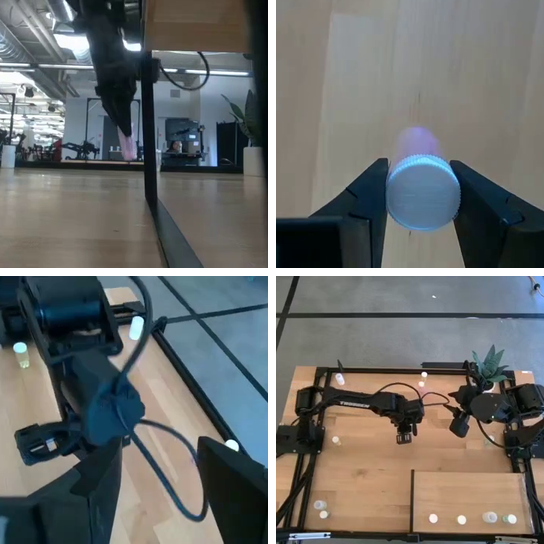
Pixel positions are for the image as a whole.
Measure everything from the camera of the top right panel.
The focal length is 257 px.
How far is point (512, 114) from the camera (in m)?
0.179
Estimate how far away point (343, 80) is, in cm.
18.2
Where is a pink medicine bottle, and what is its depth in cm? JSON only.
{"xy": [421, 190], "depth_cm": 8.7}
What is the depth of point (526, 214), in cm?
6.2
